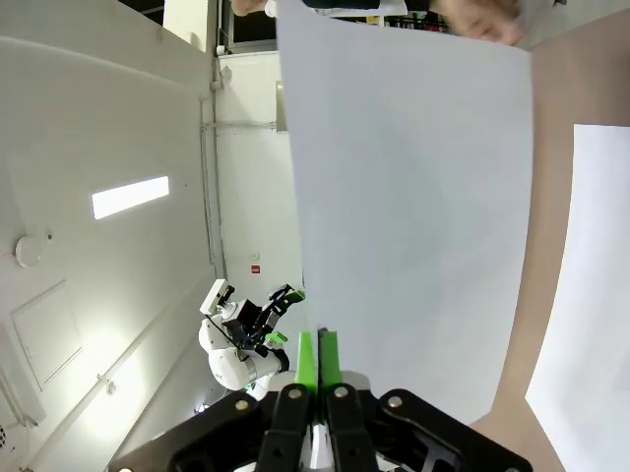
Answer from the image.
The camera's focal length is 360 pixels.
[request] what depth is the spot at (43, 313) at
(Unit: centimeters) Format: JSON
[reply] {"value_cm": 158.6}
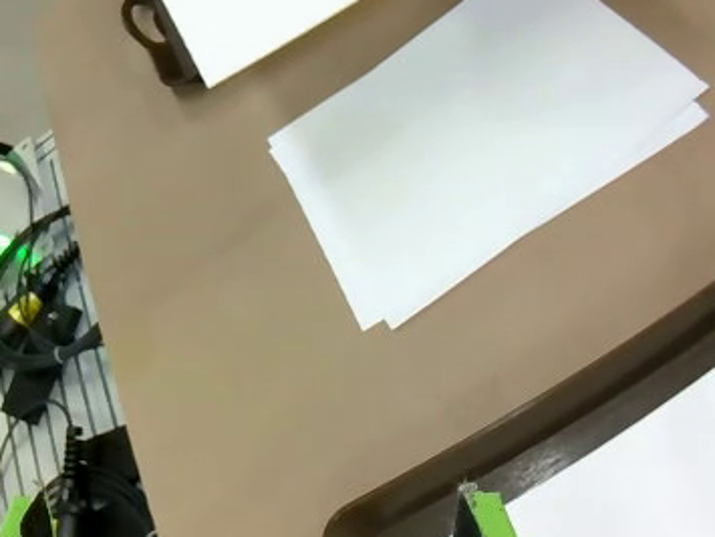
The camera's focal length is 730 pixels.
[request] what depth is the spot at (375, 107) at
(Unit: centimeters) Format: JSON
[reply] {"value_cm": 59.4}
